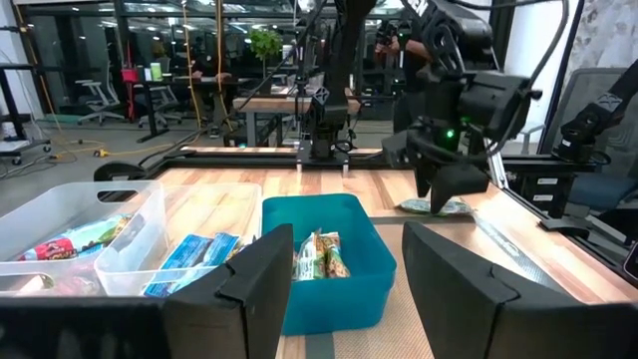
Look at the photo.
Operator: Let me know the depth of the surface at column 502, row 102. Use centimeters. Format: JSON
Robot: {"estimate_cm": 36.5}
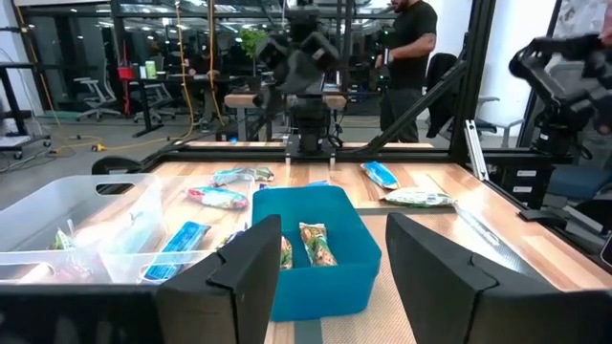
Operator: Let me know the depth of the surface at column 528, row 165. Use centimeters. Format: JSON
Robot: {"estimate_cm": 74.5}
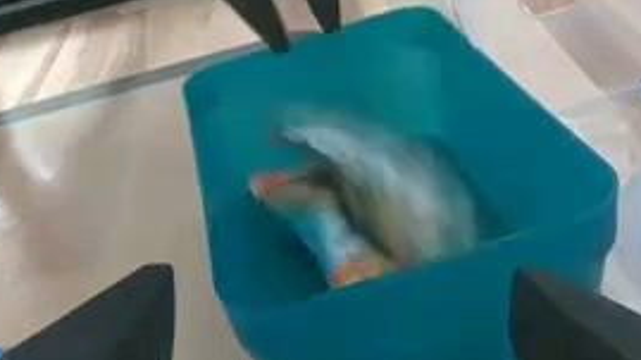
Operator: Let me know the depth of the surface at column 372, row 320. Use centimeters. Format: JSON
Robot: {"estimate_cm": 22.6}
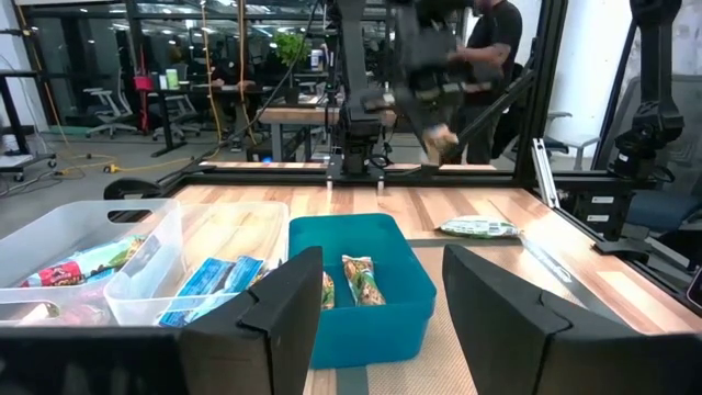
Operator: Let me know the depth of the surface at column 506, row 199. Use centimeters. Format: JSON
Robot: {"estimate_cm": 70.6}
